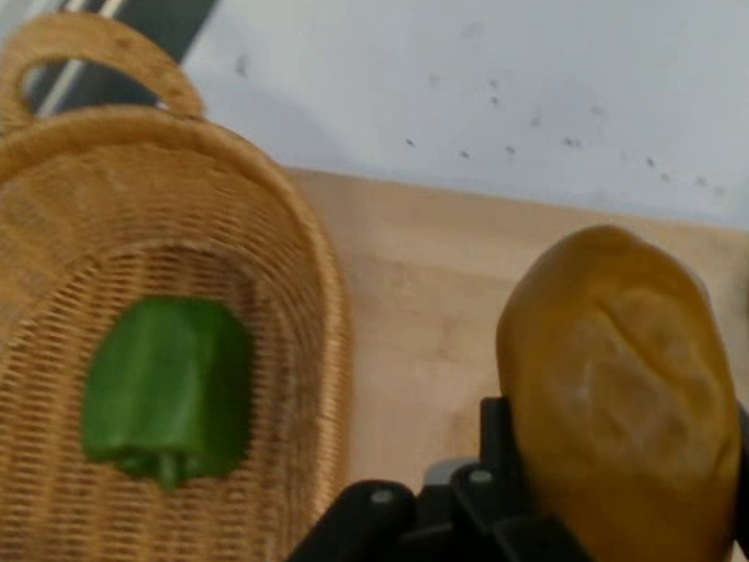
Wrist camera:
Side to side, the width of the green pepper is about 0.07 m.
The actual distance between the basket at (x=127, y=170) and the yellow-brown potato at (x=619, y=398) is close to 0.37 m.
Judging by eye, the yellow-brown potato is 0.15 m from the camera.
